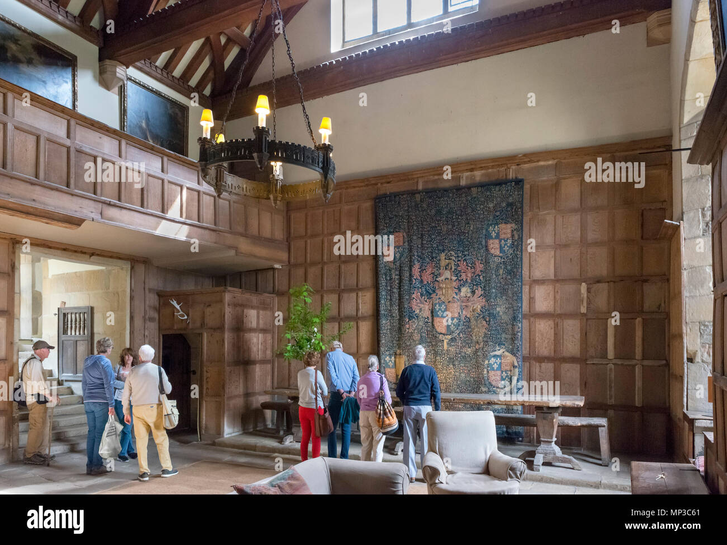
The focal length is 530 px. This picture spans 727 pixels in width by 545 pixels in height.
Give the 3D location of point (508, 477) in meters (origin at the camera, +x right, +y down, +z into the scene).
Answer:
(1.19, 1.67, 4.34)

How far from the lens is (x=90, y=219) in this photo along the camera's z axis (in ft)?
21.9

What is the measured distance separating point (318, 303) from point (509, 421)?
13.3ft

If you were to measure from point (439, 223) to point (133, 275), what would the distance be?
17.5ft

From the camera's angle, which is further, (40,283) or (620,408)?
(40,283)

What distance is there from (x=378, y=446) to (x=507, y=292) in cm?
339

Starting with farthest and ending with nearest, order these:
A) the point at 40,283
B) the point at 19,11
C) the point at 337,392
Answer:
1. the point at 40,283
2. the point at 19,11
3. the point at 337,392

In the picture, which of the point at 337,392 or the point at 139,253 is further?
the point at 139,253

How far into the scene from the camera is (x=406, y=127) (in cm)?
912

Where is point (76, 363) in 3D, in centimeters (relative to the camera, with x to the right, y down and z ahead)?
(-569, 180, 1054)

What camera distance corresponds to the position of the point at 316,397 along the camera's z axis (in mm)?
6024

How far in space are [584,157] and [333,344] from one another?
4.64m

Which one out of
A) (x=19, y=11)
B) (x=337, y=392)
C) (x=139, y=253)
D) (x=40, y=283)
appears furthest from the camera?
(x=40, y=283)

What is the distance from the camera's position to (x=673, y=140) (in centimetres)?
711

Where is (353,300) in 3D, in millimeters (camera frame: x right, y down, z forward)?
(-178, 486, 9406)

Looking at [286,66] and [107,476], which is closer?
[107,476]

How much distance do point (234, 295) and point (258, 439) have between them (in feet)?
8.02

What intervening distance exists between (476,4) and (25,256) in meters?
9.35

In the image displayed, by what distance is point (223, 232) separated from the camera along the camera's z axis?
8.70 metres

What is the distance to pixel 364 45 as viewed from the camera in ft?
30.9

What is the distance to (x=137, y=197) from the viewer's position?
24.1 feet

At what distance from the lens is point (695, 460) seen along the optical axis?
521 centimetres

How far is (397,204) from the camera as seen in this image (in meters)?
9.12
